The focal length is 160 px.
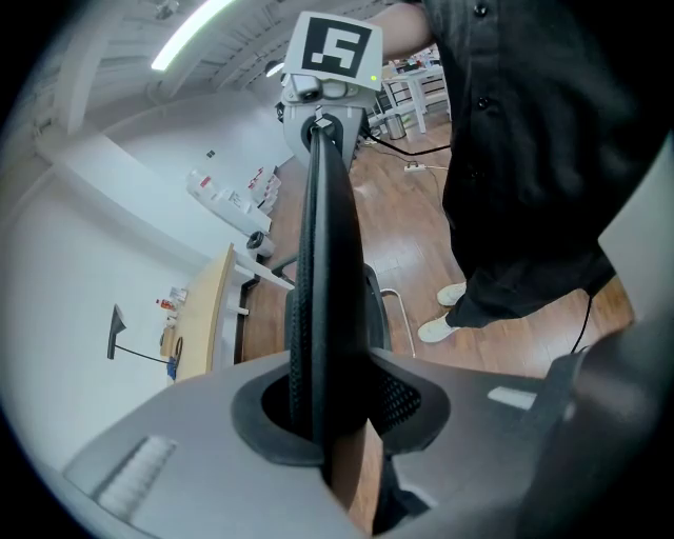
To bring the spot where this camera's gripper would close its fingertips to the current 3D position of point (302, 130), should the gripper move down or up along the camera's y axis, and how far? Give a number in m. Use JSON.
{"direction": "up", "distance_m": 0.210}

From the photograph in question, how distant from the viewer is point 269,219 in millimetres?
2387

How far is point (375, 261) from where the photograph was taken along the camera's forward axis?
1.170 m

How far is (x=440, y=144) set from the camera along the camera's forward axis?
51.77 inches

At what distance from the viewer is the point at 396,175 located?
143.6 cm

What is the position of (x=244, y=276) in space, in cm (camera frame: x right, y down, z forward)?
(-109.4, 9.6, 173.1)

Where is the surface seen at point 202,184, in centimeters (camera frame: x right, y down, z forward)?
(-165.8, -103.7, 147.4)

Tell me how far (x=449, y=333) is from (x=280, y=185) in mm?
3621

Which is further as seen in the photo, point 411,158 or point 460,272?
point 411,158

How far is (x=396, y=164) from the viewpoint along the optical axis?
1.504m

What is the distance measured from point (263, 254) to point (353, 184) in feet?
4.590

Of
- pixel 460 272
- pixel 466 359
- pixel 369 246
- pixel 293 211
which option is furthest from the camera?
pixel 293 211

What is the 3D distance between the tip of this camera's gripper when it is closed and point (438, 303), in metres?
0.952

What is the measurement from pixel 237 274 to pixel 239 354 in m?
0.917

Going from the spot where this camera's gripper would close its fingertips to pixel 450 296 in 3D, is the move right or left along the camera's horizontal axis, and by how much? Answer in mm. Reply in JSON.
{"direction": "right", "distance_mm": 650}

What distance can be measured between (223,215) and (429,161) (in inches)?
100.30

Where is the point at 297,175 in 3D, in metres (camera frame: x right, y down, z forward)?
(-0.782, -1.859, 2.844)

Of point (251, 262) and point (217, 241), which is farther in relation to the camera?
point (217, 241)

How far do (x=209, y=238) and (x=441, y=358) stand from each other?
2209mm

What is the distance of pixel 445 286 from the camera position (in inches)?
33.47

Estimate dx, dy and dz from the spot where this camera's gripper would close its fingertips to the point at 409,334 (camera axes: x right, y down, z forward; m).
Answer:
(0.421, 0.339, 0.742)

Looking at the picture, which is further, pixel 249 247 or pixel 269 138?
pixel 269 138

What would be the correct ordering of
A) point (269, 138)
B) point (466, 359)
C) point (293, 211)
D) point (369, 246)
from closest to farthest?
point (466, 359), point (369, 246), point (293, 211), point (269, 138)

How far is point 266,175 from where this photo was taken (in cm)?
276.7

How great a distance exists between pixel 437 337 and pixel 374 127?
2992 millimetres

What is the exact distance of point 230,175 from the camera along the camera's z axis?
2.250 meters

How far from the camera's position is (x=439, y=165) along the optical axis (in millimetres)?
1210
